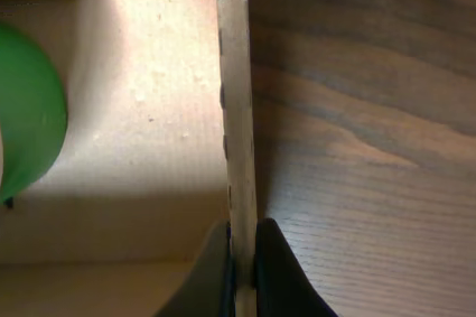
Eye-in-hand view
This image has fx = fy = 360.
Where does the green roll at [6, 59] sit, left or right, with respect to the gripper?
Left.
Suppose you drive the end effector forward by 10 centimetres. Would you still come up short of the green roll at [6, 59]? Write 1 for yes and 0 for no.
0
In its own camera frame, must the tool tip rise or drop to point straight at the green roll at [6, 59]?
Looks like up.
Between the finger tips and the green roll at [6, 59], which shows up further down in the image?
In the image, the finger tips appear further down.
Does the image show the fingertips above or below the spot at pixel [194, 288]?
In the image, the fingertips are above the spot at pixel [194, 288].
